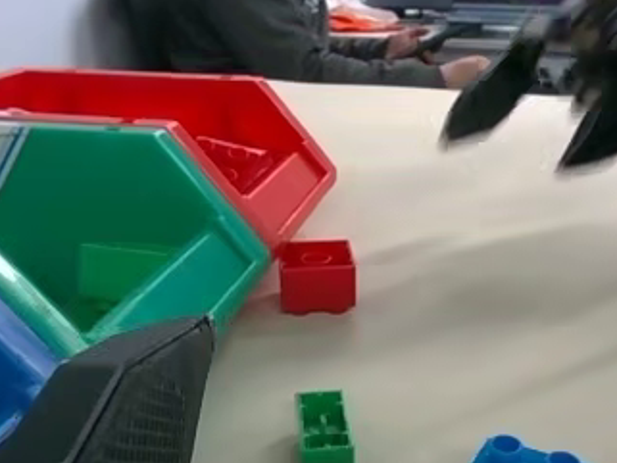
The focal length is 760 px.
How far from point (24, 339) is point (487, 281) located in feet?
0.728

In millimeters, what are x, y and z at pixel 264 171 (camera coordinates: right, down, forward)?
(-21, -28, 379)

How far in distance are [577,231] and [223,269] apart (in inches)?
8.43

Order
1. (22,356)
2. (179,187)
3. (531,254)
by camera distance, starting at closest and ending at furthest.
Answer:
(22,356) → (179,187) → (531,254)

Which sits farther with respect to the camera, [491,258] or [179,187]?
[491,258]

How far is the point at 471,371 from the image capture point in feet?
0.920

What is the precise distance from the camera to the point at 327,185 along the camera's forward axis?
16.23 inches

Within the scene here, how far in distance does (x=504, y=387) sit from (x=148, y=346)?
0.209 metres

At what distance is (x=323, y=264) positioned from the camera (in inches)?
13.18

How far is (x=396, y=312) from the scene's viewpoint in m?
0.329

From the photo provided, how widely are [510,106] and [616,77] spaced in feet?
0.253

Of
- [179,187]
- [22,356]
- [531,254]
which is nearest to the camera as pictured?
[22,356]

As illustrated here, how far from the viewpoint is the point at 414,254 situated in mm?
387

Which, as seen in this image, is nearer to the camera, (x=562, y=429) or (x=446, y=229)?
(x=562, y=429)

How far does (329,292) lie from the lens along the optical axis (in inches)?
12.96

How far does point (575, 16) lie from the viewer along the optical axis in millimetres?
340

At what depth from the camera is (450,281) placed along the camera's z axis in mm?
355

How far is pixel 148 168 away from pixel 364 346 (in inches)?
4.36

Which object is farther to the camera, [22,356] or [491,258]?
[491,258]

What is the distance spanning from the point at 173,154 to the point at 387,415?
134 millimetres

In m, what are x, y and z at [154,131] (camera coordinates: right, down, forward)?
(-0.059, -0.038, 0.309)

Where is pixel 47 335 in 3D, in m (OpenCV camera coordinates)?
(-0.064, 0.026, 0.196)

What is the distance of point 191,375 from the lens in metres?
0.094
